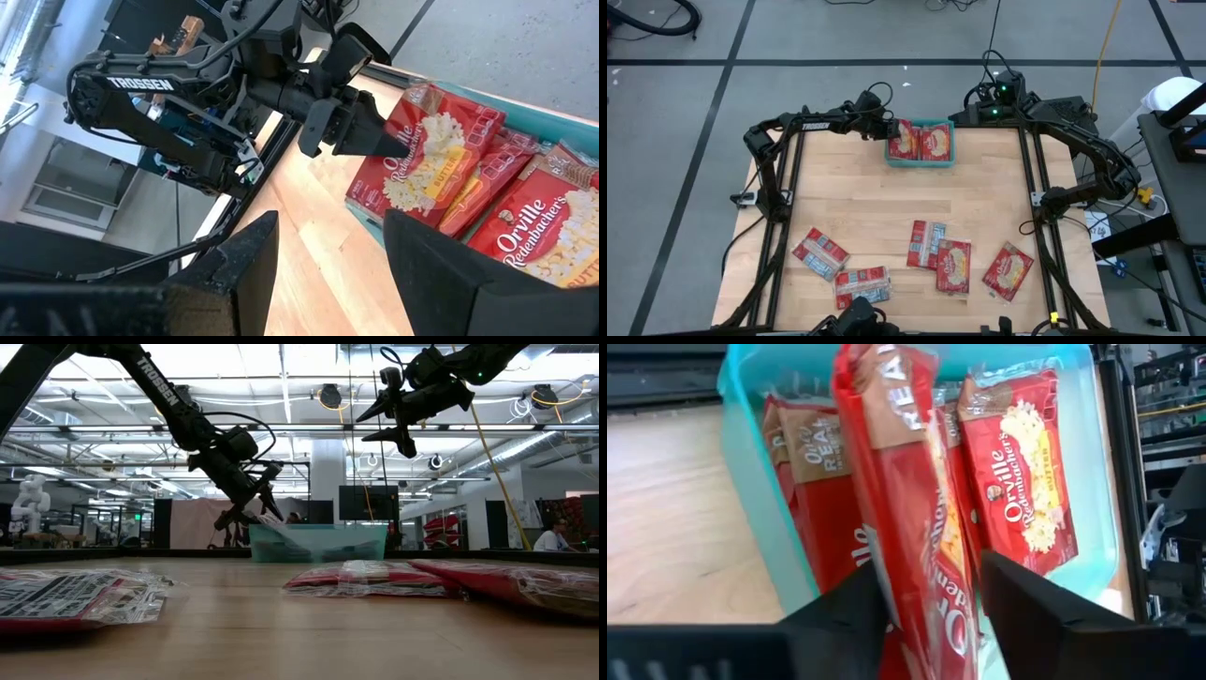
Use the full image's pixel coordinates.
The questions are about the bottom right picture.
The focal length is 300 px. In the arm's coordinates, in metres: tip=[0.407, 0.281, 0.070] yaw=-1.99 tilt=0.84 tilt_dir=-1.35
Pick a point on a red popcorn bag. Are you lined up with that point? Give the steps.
Red popcorn bag: at (906, 495)
Going straight down, the gripper lands at: (937, 567)
Error right in the picture ≈ -0.029 m
Error up in the picture ≈ 0.021 m
Picture right, in the arm's axes = (cos(yaw), sin(yaw)) = (cos(-1.99), sin(-1.99)) = (-0.407, -0.913)
Picture up, in the arm's axes = (-sin(yaw), cos(yaw)) = (0.913, -0.407)
Move = error right × picture right + error up × picture up = -0.029 × (-0.407, -0.913) + 0.021 × (0.913, -0.407) = (0.031, 0.018) m
Goal = tip + move = (0.407, 0.281) + (0.031, 0.018) = (0.438, 0.299) m
Length of the move = √(0.031² + 0.018²) = 0.036 m
Lined up (within 0.02 m)? 0.036 ≥ 0.02, so no
